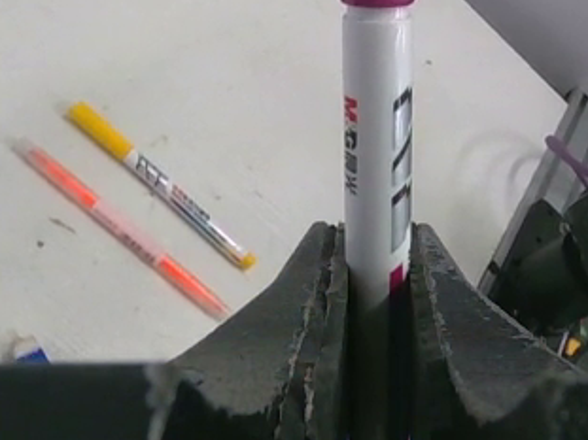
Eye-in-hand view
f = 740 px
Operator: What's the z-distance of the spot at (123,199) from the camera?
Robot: 44.6 centimetres
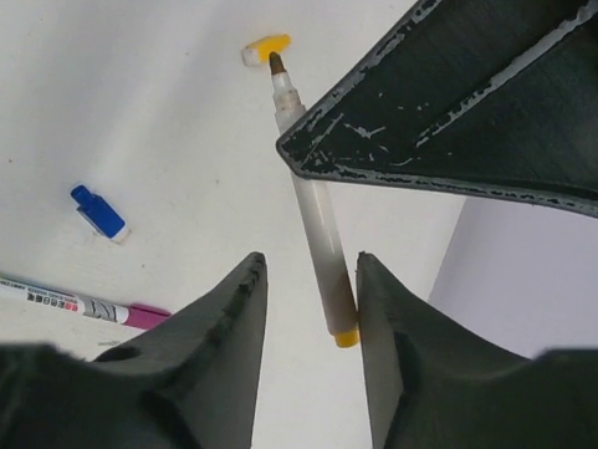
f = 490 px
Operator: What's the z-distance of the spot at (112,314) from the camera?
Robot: 29.9 centimetres
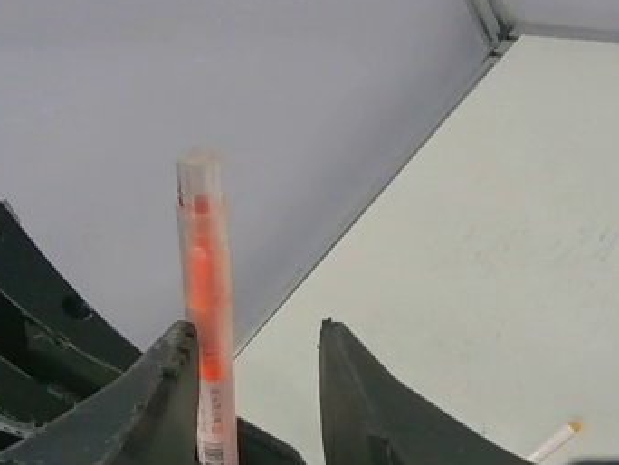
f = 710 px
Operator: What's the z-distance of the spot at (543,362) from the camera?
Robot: 57.6 centimetres
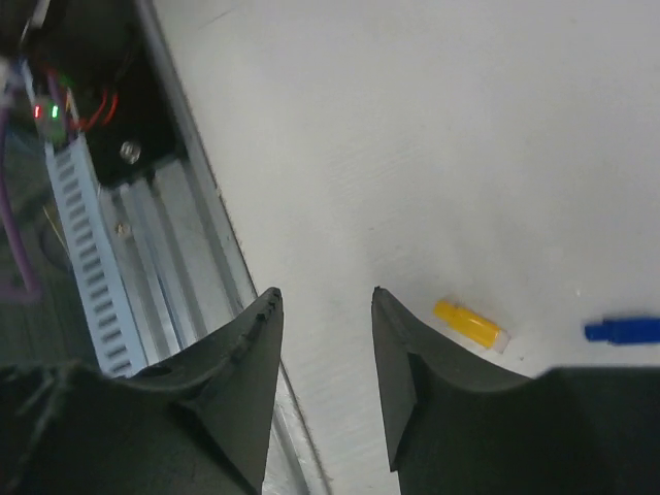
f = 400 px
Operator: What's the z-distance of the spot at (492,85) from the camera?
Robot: 23.6 centimetres
